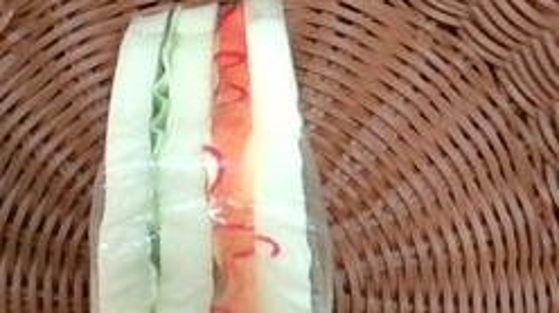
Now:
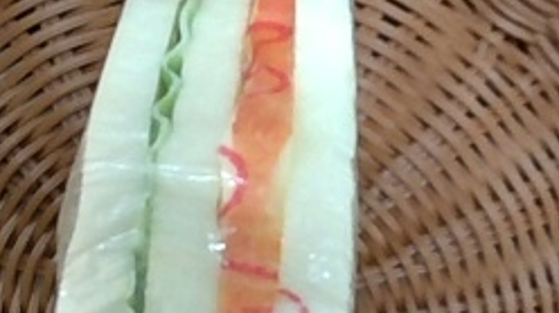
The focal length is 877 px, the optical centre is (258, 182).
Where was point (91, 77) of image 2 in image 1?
[108, 90]
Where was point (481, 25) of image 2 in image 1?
[417, 17]
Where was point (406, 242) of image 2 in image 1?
[376, 196]
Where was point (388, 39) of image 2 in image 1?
[344, 35]
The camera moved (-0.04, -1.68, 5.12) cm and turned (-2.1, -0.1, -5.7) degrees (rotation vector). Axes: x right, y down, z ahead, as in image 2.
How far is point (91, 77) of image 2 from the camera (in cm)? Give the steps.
In image 1: (108, 90)
Lens distortion: small
Corrected for the turn = (108, 90) rotated by (2.1, 0.1, 5.7) degrees = (120, 43)
Disparity in y = 43 - 77 = -34 px
Pixels from centre = 43 - 182 = -139 px
Depth = (focal length × move down - pixels from centre × move ahead) / disparity = (877 × (-1.68) - (-139) × 5.12) / (-34) = (-1473.36 - (-711.68)) / (-34) = -761.68 / (-34) = 22.4 cm
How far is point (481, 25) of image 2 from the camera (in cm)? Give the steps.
In image 1: (417, 17)
Lens distortion: small
Corrected for the turn = (417, 17) rotated by (2.1, 0.1, 5.7) degrees = (437, 0)
Disparity in x = 437 - 481 = -44 px
Pixels from centre = 437 - 258 = 179 px
Depth = (focal length × move right - pixels from centre × move ahead) / disparity = (877 × (-0.04) - 179 × 5.12) / (-44) = (-35.08 - 916.48) / (-44) = -951.56 / (-44) = 21.6 cm
